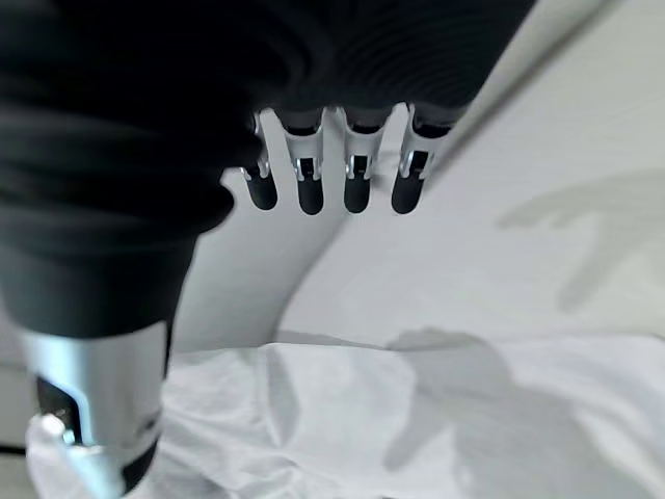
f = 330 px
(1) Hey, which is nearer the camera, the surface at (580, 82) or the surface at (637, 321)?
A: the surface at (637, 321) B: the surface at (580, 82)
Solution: A
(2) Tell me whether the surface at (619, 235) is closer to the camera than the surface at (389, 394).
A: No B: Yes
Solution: B
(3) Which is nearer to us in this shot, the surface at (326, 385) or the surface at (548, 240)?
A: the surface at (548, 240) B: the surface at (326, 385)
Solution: A
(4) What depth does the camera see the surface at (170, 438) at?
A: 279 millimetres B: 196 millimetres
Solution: A
